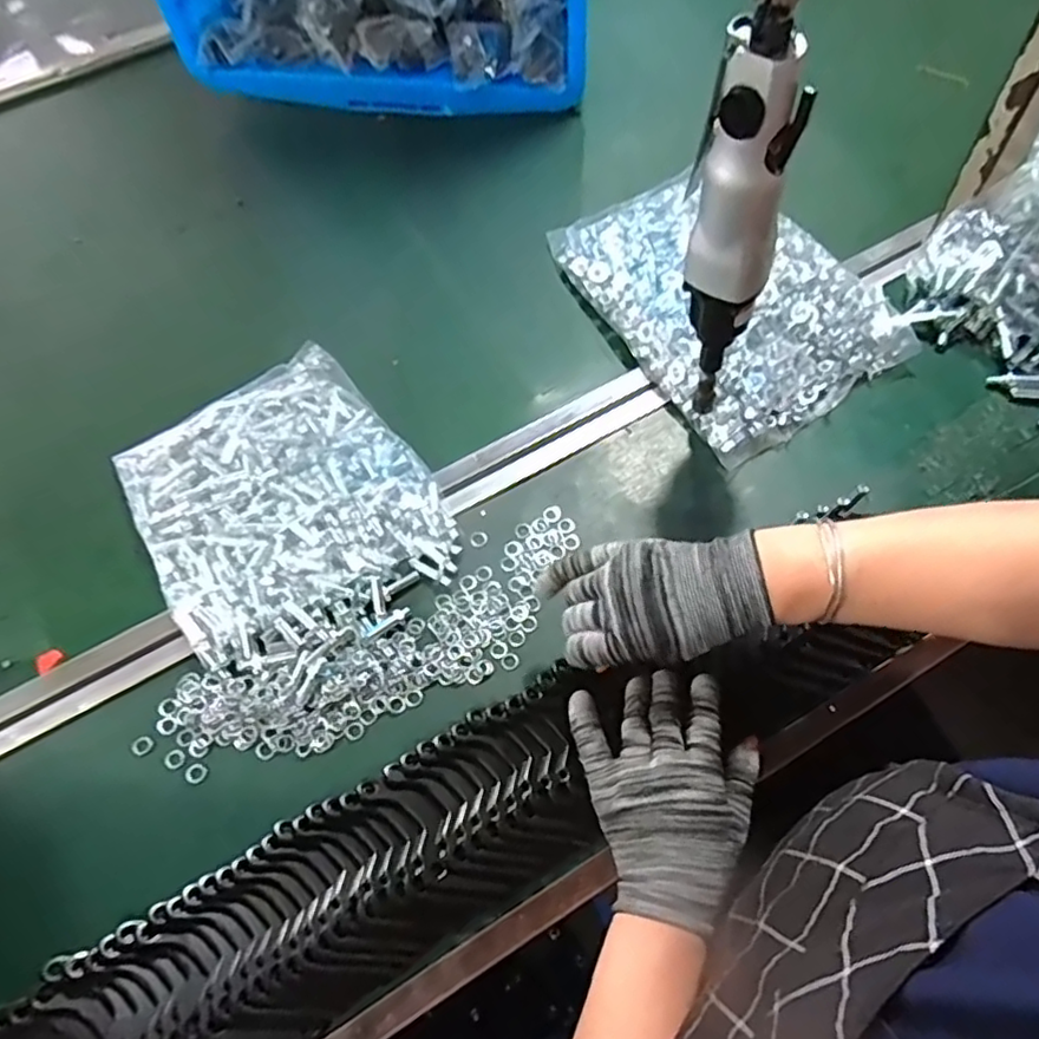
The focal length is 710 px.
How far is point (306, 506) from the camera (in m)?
0.509
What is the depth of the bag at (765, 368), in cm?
59.2
